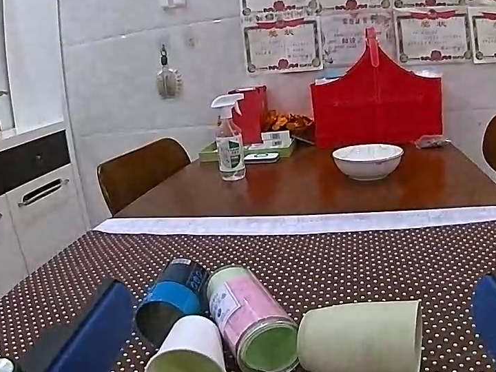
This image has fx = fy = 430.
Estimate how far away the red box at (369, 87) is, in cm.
137.5
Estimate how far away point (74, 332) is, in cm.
8.2
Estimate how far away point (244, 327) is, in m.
0.367
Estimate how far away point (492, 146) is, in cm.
126.8
